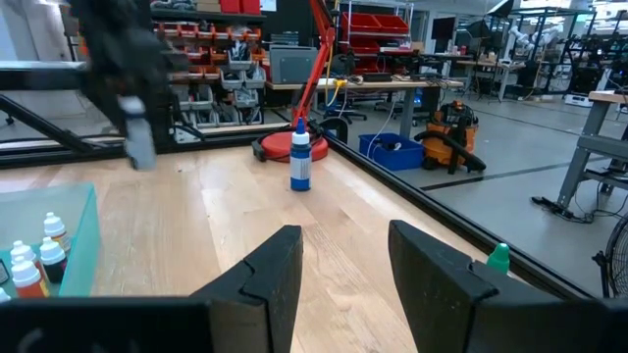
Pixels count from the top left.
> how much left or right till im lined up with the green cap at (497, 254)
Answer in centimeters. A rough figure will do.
right: 10
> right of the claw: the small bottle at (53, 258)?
No
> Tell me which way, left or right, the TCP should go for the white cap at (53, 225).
left
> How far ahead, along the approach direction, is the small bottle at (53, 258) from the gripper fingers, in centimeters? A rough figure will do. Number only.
16
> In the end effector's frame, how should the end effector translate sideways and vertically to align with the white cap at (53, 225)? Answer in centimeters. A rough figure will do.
left: 29 and down: 11
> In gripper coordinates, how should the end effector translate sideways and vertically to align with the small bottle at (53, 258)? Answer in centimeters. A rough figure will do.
left: 27 and down: 12
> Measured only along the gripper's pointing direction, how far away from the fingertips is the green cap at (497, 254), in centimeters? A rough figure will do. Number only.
7
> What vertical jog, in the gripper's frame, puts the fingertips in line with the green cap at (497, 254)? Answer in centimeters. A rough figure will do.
down: 6
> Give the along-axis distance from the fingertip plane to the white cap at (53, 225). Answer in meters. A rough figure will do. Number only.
0.20
